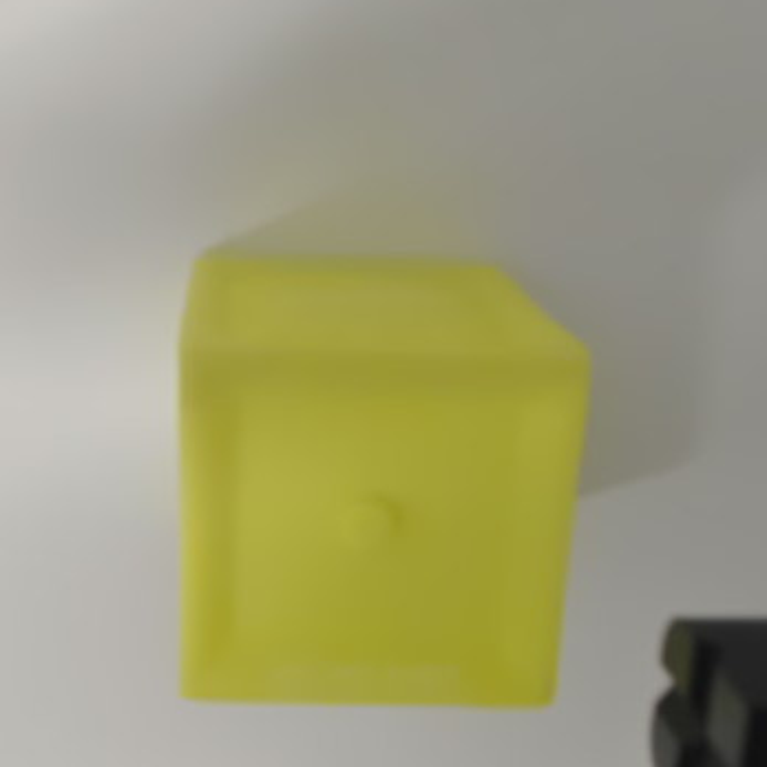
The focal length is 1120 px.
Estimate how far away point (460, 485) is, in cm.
14.6
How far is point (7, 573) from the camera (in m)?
0.208
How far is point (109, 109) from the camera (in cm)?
18.4
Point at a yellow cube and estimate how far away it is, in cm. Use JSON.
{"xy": [385, 407], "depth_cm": 14.2}
